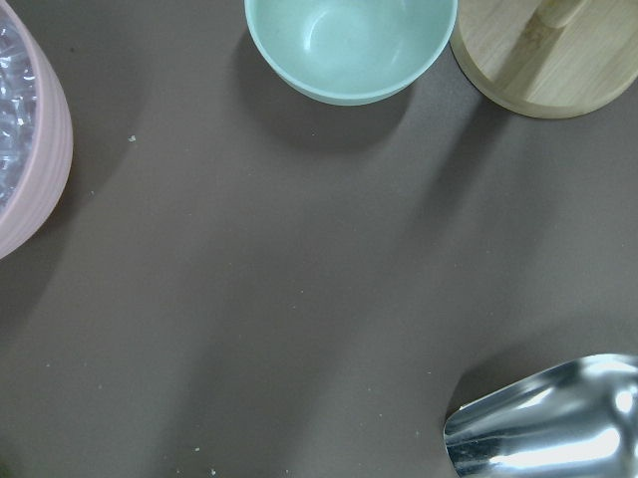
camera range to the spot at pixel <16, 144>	276 millimetres
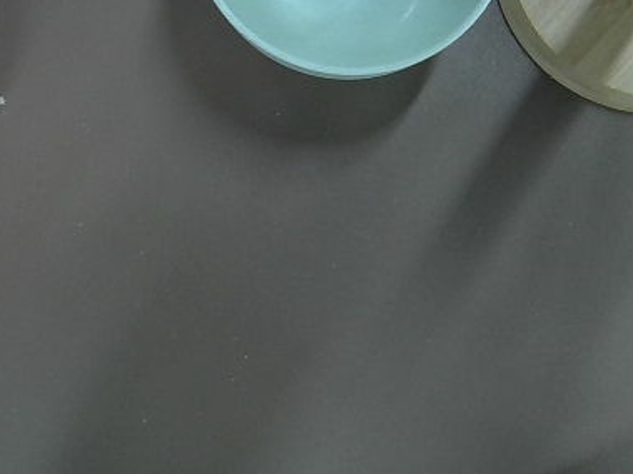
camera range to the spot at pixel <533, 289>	369 millimetres
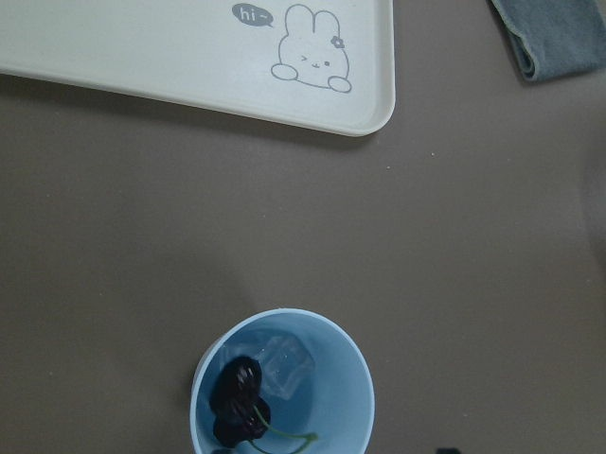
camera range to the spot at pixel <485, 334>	312 millimetres
